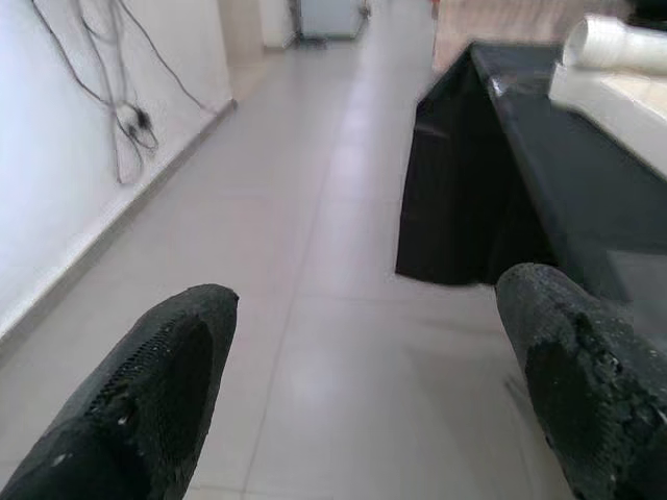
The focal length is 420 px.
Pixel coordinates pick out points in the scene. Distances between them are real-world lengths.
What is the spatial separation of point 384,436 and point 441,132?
2.005 feet

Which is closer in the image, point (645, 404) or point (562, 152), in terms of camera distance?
point (645, 404)

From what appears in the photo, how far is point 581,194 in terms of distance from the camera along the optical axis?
313 millimetres

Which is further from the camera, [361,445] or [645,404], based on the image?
[361,445]

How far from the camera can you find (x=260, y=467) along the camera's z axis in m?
0.83

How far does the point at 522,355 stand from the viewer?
8.9 cm

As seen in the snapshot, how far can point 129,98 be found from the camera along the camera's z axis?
4.658 feet

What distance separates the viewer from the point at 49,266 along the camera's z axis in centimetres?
114.9

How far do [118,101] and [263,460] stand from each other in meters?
1.18

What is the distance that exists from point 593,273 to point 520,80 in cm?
33.6

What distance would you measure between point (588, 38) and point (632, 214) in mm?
180

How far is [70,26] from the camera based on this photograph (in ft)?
3.73

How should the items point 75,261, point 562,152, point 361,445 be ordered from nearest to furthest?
1. point 562,152
2. point 361,445
3. point 75,261

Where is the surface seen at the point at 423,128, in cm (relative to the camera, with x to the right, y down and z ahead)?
(16.2, -21.5, 76.7)

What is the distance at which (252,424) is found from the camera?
0.90 metres

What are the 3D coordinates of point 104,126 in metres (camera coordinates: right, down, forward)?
(-0.714, -0.378, 1.316)

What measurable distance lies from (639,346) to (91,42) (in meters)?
1.50

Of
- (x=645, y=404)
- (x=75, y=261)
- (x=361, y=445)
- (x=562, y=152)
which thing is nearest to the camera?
(x=645, y=404)

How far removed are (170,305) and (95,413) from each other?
1.01 inches

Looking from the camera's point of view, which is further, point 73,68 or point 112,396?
point 73,68

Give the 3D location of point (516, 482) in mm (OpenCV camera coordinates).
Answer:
(346, 446, 805)

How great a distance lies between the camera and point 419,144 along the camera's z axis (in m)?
0.79

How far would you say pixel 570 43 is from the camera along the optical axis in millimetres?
401
